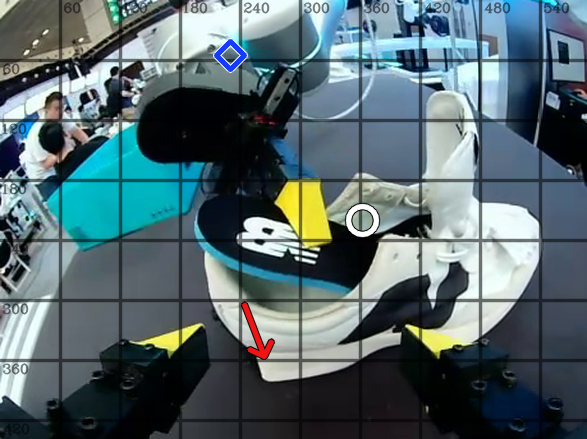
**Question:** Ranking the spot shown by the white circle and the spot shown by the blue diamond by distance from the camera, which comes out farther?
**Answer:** spot shown by the blue diamond

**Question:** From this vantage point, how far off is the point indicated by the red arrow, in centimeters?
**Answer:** 18.5

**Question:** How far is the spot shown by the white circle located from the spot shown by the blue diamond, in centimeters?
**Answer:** 19.9

